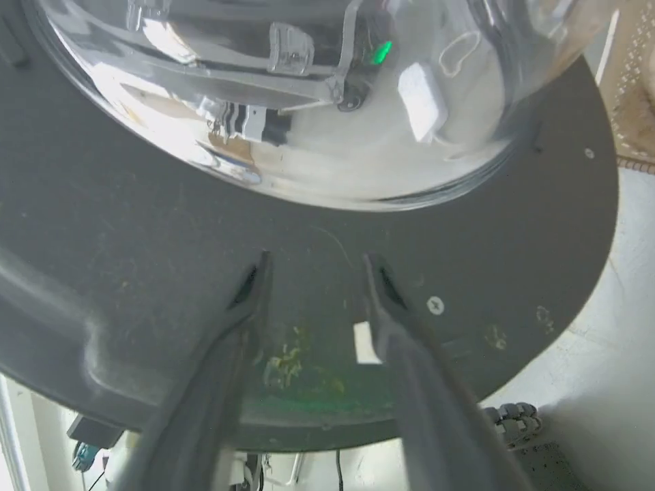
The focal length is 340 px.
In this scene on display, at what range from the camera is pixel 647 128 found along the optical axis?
35.3cm

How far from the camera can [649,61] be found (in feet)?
1.125

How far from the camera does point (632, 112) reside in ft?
1.195

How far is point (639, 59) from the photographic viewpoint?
353mm

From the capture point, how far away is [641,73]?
0.355 m
